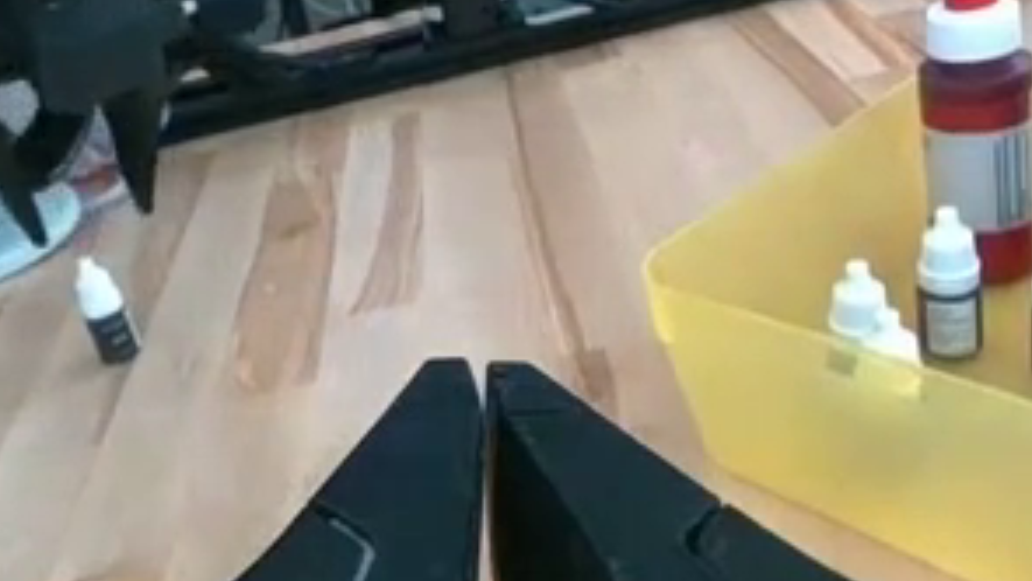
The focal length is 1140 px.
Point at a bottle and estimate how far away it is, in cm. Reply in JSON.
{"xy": [106, 313], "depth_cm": 49.3}
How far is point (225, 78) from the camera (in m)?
0.756
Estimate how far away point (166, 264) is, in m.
0.588
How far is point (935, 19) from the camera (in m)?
0.361
